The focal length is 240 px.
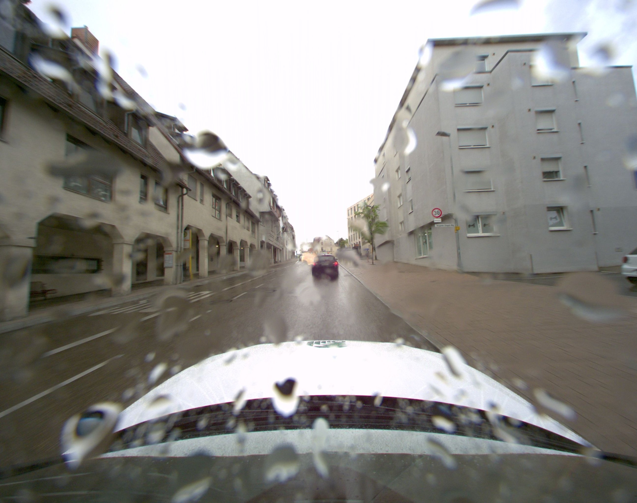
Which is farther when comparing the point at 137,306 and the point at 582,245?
the point at 582,245

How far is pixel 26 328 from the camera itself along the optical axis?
6.41 metres

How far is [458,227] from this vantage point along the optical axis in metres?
13.4

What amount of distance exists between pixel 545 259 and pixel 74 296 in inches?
903

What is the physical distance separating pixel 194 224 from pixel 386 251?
21471 mm

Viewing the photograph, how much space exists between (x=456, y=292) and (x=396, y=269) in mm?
10025

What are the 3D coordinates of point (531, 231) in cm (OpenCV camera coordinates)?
(1115, -100, 1275)

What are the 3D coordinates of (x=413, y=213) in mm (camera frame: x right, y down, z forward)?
(7504, -3007, 19650)

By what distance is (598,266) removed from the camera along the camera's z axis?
13.9 m

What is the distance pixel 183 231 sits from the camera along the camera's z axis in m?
15.1

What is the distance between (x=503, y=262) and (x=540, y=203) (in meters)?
3.58

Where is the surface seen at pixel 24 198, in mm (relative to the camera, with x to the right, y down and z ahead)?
(-8547, -1459, 6833)

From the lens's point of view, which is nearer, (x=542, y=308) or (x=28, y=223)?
(x=542, y=308)

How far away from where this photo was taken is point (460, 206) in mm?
14246

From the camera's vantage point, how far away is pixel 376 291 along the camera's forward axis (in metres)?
9.19

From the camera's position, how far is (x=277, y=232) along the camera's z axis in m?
40.0

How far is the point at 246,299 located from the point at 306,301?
2.36 meters

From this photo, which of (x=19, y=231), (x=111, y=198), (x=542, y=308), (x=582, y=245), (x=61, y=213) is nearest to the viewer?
(x=542, y=308)

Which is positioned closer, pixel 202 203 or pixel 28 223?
pixel 28 223

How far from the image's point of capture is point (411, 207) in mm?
20655

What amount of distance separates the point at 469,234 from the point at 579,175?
6.17 meters

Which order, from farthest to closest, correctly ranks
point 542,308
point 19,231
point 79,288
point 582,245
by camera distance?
point 582,245
point 79,288
point 19,231
point 542,308

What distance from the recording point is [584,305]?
5476 mm
